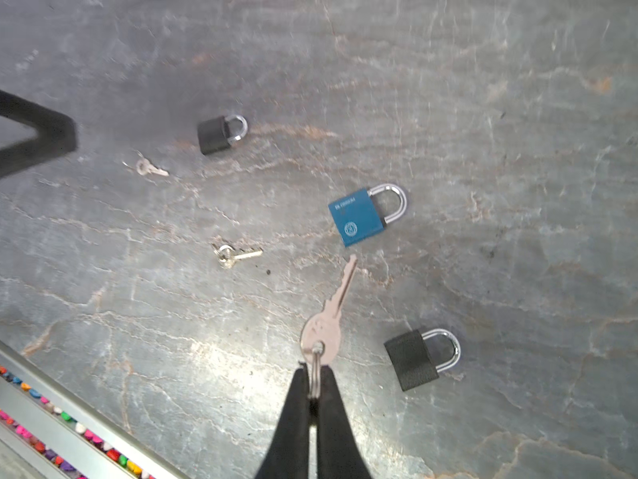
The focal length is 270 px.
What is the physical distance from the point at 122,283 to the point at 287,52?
0.278 metres

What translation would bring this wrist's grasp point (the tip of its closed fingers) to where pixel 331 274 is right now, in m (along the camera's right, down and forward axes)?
(0.015, -0.020, 0.135)

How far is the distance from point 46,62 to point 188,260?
34.5 cm

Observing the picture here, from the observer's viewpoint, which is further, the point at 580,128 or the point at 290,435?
the point at 580,128

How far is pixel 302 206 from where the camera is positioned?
0.245 metres

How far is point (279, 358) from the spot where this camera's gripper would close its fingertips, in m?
0.139

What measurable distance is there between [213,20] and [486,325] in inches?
15.84

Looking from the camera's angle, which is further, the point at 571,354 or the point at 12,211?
the point at 12,211

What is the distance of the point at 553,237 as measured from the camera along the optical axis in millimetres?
210

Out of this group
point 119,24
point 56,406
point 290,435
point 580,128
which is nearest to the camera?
point 290,435

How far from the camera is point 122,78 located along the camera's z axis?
0.309 m

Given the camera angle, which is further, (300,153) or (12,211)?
(12,211)

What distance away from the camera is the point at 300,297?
23.1 cm

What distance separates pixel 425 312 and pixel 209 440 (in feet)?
0.656

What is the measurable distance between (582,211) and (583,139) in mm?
57

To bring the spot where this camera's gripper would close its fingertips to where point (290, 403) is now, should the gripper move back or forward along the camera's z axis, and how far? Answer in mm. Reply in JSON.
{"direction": "back", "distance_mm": 19}

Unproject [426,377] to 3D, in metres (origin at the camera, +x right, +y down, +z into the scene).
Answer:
(0.076, 0.092, 0.197)

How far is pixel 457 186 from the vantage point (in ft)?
0.747

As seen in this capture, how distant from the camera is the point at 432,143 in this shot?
0.237 m

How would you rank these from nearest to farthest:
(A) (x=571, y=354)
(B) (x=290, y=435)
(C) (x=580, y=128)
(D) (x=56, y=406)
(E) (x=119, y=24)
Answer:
(B) (x=290, y=435) < (A) (x=571, y=354) < (C) (x=580, y=128) < (D) (x=56, y=406) < (E) (x=119, y=24)

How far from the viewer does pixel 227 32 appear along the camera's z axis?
0.296 m

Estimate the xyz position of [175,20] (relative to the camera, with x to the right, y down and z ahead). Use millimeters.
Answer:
(-175, -250, 313)

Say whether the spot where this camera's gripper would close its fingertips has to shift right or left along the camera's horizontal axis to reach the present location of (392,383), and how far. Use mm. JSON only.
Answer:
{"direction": "right", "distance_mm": 60}

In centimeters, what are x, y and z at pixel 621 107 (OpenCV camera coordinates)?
(24.3, -10.0, 21.9)

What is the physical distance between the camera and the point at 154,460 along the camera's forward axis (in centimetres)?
22.8

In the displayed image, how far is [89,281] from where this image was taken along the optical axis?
266mm

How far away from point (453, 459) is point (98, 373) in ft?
0.998
